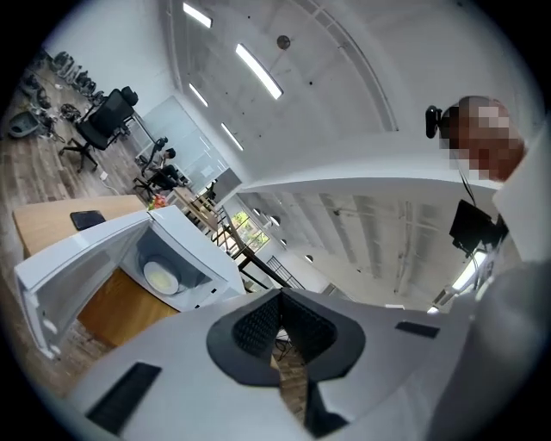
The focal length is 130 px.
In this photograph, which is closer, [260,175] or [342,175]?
[342,175]

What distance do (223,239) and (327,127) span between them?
3008mm

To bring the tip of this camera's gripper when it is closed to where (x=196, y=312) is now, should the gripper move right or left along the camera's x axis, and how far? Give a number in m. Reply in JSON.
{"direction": "left", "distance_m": 0.057}

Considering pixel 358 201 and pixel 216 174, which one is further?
pixel 216 174

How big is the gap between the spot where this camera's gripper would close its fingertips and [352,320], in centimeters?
6.4

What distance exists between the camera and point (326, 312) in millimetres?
66

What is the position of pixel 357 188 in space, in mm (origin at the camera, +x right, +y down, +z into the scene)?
(744, -322, 1079)

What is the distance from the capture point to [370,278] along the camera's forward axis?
4.52 meters

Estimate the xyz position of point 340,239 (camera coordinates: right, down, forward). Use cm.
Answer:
(236.1, 64.5, 459.2)

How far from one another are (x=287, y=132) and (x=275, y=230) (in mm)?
5166

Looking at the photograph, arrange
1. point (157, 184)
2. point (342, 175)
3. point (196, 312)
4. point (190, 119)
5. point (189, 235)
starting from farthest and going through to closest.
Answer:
point (190, 119)
point (157, 184)
point (342, 175)
point (189, 235)
point (196, 312)

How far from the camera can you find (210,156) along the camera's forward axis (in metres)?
4.40

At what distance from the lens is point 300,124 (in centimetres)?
261.2

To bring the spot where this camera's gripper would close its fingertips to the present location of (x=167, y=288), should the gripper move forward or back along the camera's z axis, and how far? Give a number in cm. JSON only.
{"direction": "forward", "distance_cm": 26.4}

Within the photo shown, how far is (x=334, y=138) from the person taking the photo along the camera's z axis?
226.8 cm

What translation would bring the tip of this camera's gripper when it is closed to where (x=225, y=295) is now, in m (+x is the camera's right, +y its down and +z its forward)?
(-0.190, 0.206, 0.299)

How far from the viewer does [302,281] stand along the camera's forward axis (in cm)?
655.6

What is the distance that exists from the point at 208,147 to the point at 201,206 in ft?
11.48

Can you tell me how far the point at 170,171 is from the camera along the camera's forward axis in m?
2.04

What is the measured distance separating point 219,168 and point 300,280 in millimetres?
6636

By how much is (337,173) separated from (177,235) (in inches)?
59.77

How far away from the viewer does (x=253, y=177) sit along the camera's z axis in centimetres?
544.4

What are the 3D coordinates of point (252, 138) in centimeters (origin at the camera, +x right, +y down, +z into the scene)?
(-92.8, -316.0, 432.0)

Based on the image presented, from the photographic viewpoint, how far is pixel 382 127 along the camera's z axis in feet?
4.61

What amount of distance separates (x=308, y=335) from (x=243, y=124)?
18.105 feet

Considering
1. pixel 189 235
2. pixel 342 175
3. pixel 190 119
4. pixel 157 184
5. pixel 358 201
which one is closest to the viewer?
pixel 189 235

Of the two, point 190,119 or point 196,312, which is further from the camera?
point 190,119
